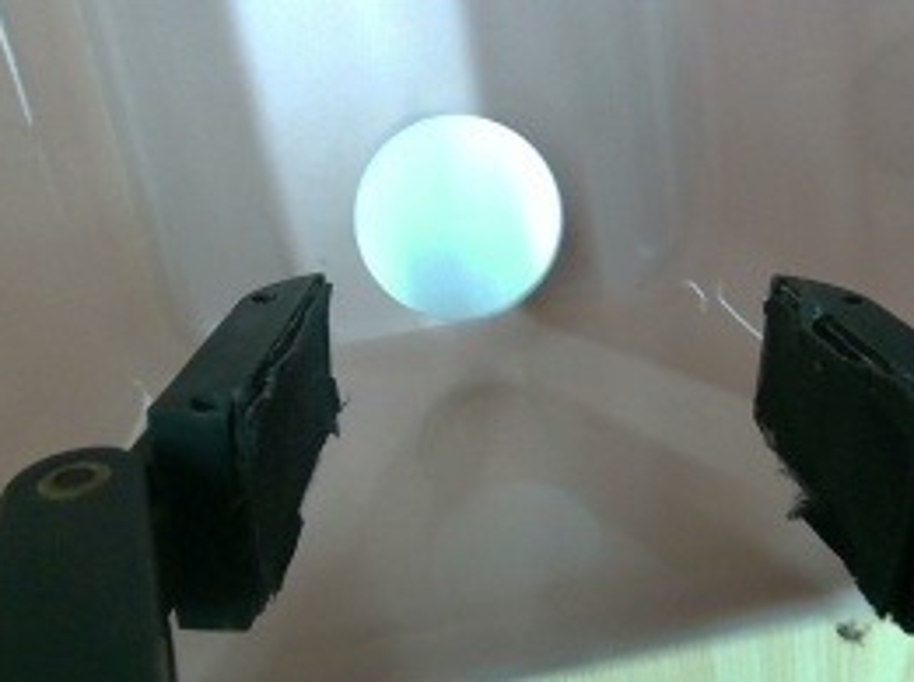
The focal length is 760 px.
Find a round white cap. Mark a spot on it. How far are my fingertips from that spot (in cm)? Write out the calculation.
Where the fingertips would meet: pixel (538, 323), depth ~ 11.2 cm
Round white cap: pixel (453, 222), depth ~ 14.3 cm
Forward = object depth - fingertip depth = 14.3 - 11.2 = 3.1 cm
Right of the fingertips ~ -1.4 cm
Down from the fingertips ~ -1.7 cm
Straight-line distance = sqrt(forward**2 + right**2 + down**2) = sqrt(3.1**2 + (-1.4)**2 + (-1.7)**2) = 3.8 cm
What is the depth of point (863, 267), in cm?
21.8
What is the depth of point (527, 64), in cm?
19.3
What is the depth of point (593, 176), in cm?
20.0
